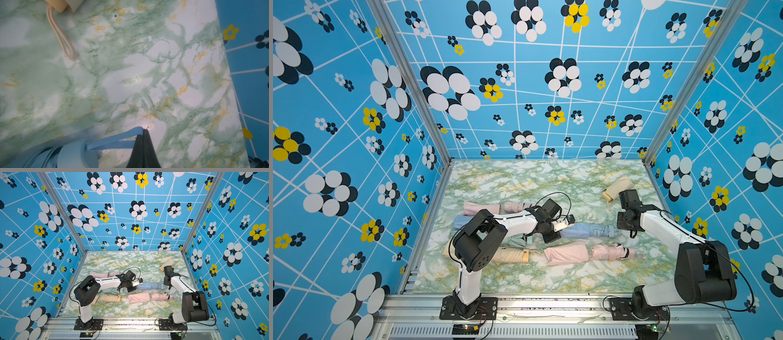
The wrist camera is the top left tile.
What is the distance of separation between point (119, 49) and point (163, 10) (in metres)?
0.101

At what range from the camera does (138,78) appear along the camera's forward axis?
0.495 ft

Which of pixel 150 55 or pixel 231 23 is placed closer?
pixel 150 55

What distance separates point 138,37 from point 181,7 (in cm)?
10.0

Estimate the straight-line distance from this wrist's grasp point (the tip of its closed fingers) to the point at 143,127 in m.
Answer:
0.062

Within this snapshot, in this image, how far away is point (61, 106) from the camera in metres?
0.124

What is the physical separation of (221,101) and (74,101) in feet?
0.897

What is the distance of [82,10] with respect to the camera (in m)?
0.129

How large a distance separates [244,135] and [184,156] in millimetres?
194

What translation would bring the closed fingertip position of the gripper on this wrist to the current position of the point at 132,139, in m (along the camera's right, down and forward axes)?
(-0.011, 0.028, 0.043)

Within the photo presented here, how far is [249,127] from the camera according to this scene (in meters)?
0.232

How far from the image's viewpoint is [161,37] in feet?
0.528

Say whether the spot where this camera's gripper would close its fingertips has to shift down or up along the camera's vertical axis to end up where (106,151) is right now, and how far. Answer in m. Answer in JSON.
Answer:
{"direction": "down", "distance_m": 0.044}

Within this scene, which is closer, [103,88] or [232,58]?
[103,88]

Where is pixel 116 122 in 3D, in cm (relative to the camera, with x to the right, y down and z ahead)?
(-3.5, 5.7, 14.3)

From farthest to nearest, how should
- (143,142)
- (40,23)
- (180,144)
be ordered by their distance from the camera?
(180,144)
(40,23)
(143,142)

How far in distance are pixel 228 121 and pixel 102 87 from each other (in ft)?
0.884

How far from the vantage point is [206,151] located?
19.0 cm

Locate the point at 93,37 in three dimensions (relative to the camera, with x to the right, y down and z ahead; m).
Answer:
(-0.066, -0.059, 0.133)

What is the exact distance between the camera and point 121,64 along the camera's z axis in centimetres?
14.3

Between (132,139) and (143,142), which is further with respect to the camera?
(132,139)

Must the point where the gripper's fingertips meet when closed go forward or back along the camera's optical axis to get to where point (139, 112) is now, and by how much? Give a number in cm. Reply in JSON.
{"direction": "forward", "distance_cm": 5.7}

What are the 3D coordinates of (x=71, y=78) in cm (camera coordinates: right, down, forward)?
(-9.2, -0.5, 12.6)

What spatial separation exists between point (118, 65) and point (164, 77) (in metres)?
0.080

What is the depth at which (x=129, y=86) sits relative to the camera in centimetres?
14.7

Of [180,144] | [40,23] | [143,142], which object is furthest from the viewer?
[180,144]

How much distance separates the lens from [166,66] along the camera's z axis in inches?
6.45
